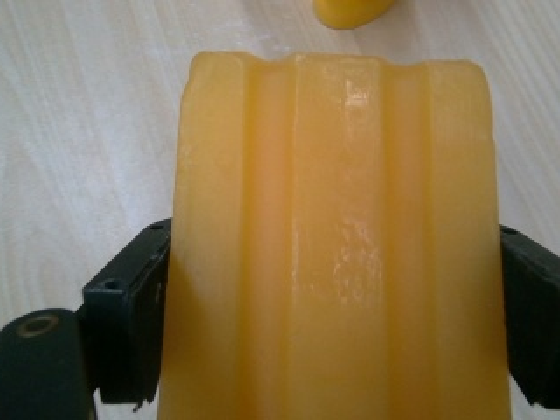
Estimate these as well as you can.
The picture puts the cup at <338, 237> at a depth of 0.08 metres.
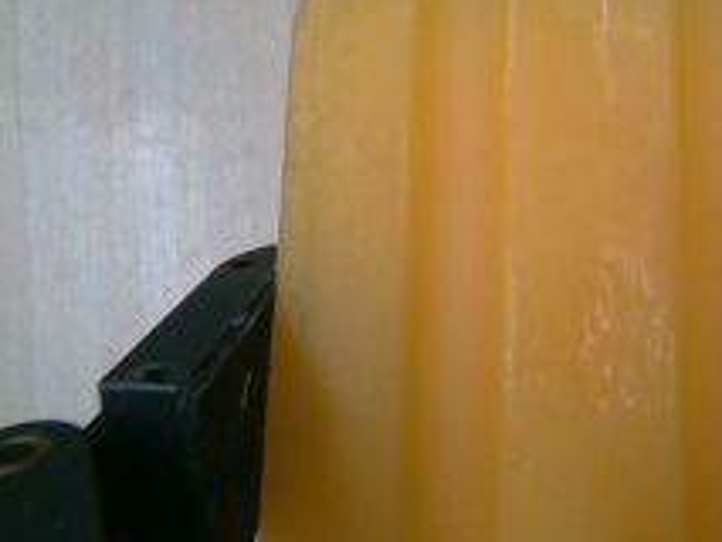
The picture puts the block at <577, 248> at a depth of 0.07 metres.
